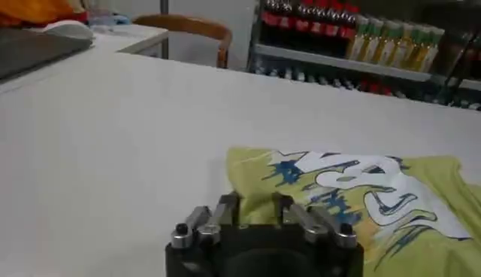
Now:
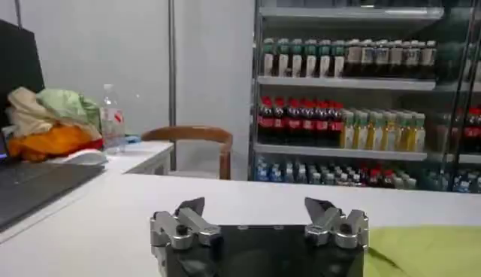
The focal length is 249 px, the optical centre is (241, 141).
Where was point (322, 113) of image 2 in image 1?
[334, 15]
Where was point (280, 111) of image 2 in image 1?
[289, 8]
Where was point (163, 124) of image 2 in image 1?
[154, 11]
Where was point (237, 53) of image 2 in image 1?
out of view
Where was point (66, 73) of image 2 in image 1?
out of view
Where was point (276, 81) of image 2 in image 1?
out of view
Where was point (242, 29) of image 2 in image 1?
out of view
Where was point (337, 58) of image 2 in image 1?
out of view
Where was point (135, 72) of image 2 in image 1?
out of view
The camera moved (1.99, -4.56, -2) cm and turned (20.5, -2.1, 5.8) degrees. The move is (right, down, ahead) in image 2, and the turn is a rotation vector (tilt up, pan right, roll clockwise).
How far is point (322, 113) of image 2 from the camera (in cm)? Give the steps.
Match in image 1: (334, 15)
Lens distortion: small
Without the rotation = (334, 15) rotated by (-20.5, 2.1, -5.8) degrees = (326, 104)
Shift in y = 104 − 113 = -9 px, too small to triangulate
Depth ≈ 129.9 cm
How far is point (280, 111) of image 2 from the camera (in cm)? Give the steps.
Match in image 1: (289, 8)
Lens distortion: small
Without the rotation = (289, 8) rotated by (-20.5, 2.1, -5.8) degrees = (285, 103)
Shift in y = 103 − 111 = -8 px, too small to triangulate
Depth ≈ 131.5 cm
